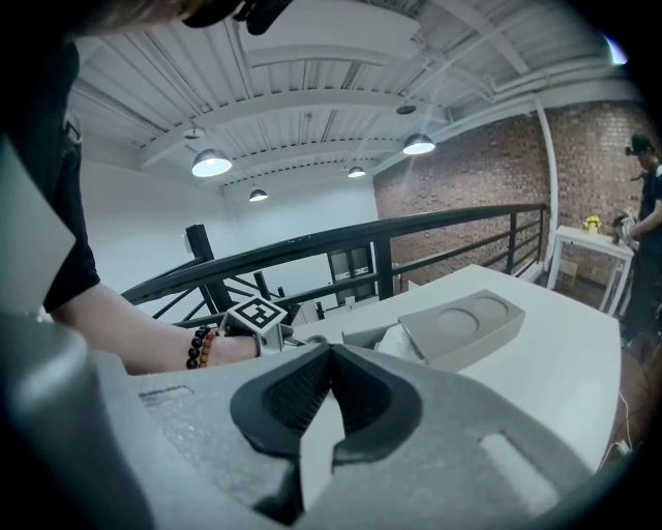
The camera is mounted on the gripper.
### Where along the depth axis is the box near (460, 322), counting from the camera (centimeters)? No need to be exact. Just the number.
23

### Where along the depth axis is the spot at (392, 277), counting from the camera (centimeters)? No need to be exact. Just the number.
67

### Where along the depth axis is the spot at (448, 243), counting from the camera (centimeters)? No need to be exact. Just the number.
325

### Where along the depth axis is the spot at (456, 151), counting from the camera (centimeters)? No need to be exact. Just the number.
226

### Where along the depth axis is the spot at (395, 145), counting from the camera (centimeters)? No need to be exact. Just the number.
370

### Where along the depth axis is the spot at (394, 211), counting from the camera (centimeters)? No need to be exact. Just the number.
508

